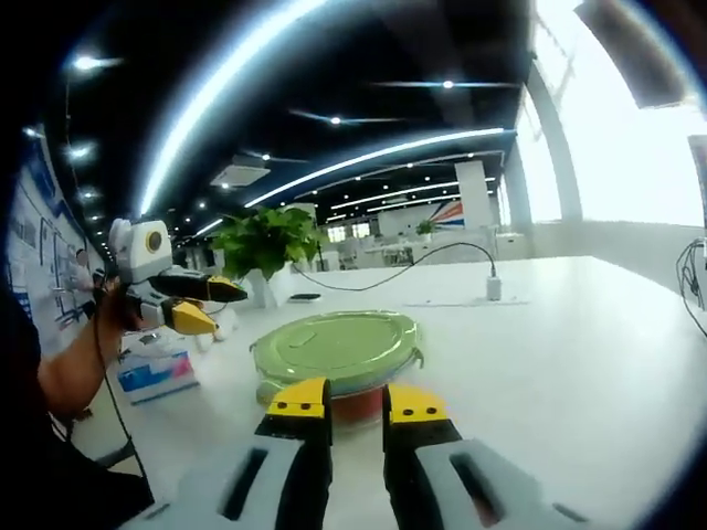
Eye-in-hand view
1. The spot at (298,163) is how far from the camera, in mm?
4235
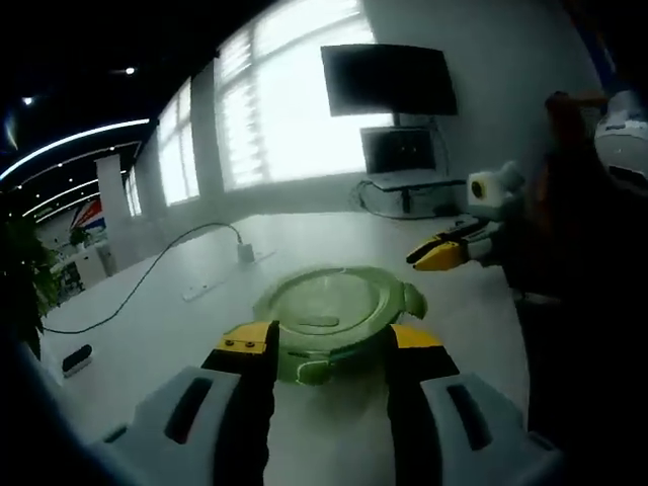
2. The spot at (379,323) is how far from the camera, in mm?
173
